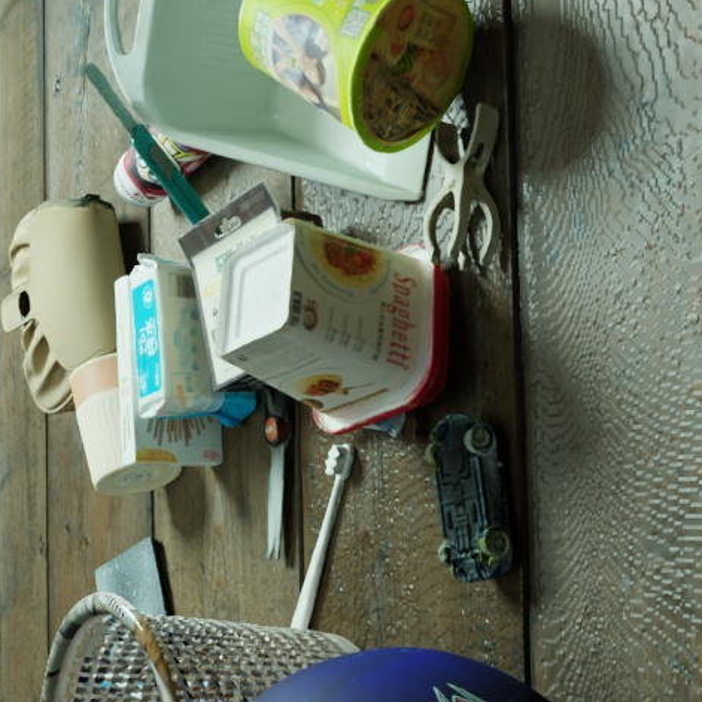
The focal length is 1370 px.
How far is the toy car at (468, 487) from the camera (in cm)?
84.5
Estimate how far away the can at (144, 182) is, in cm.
117.6
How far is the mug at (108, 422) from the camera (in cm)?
120.3
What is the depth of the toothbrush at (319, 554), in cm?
100.7
